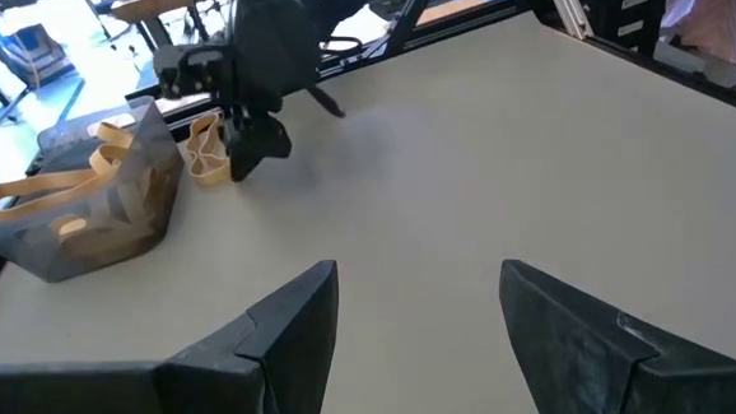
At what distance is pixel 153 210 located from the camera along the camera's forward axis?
1.366 ft

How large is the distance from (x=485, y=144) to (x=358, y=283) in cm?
19.6

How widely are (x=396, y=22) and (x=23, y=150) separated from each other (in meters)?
3.365

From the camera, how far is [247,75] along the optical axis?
332 millimetres

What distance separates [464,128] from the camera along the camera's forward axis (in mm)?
438

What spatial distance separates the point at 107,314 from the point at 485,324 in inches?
12.28

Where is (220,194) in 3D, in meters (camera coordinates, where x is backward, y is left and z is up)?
(-0.453, 0.159, 0.014)

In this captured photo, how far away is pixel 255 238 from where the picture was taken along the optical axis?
1.260 feet

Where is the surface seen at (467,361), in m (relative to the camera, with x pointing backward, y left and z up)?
(-0.250, -0.062, -0.095)

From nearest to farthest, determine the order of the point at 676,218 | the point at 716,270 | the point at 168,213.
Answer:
the point at 716,270, the point at 676,218, the point at 168,213

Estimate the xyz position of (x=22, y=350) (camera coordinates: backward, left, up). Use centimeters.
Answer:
(-34.6, 28.5, -11.9)

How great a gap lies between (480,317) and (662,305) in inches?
4.35

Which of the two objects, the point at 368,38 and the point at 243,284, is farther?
the point at 368,38

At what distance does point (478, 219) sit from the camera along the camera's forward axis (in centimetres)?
33.6

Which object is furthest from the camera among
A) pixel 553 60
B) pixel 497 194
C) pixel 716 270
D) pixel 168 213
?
pixel 553 60

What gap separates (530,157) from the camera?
37.8cm

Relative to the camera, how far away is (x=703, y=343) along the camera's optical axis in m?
0.224

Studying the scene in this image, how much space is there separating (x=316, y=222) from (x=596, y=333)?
12.88 inches

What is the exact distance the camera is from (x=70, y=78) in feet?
12.431

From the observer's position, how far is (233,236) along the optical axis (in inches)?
15.48

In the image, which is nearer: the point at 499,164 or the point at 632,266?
the point at 632,266

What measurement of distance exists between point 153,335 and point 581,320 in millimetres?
338

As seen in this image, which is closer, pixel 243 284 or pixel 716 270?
pixel 716 270
